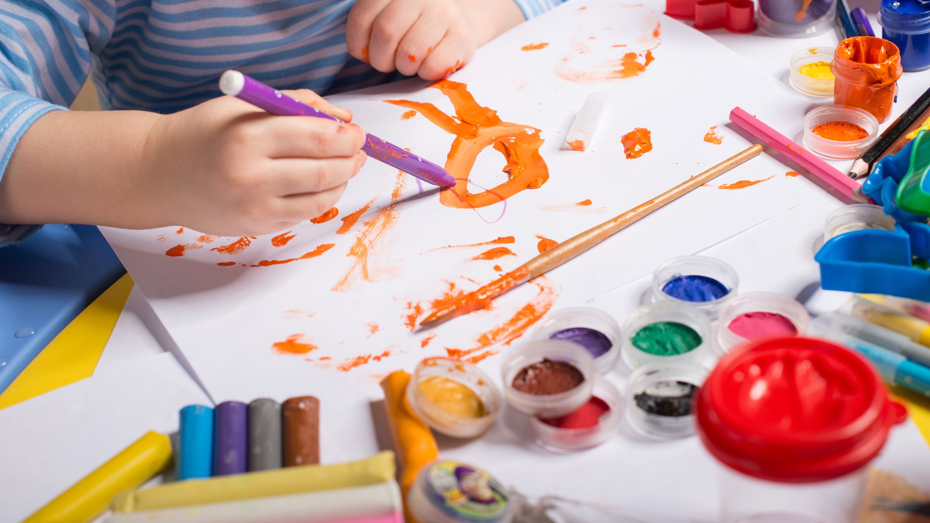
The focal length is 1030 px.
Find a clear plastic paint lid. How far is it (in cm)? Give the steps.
Location: (759, 319)
Edges: (717, 327), (806, 309)
Span in pixels = √((806 - 717)² + (327 - 309)²) = 91 px
True span ≈ 3.5 cm
Depth = focal length × true span / span in pixels = 1030 × 3.5 / 91 = 39.6 cm
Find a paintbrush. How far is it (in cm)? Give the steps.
Location: (578, 244)
Edges: (419, 325), (760, 147)
Span in pixels = √((760 - 419)² + (325 - 147)²) = 385 px
True span ≈ 16.2 cm
Depth = focal length × true span / span in pixels = 1030 × 16.2 / 385 = 43.3 cm
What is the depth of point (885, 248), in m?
0.398
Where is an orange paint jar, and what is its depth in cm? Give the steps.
Location: (867, 74)
Edges: (860, 36), (880, 123)
Span in pixels = √((880 - 860)² + (123 - 36)²) = 89 px
True span ≈ 4.2 cm
Depth = focal length × true span / span in pixels = 1030 × 4.2 / 89 = 48.6 cm
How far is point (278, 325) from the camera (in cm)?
42.9
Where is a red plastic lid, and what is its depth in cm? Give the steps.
Location: (795, 409)
Edges: (695, 408), (903, 415)
Span in pixels = √((903 - 695)² + (415 - 408)²) = 208 px
True span ≈ 6.1 cm
Depth = focal length × true span / span in pixels = 1030 × 6.1 / 208 = 30.2 cm
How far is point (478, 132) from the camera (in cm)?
51.8
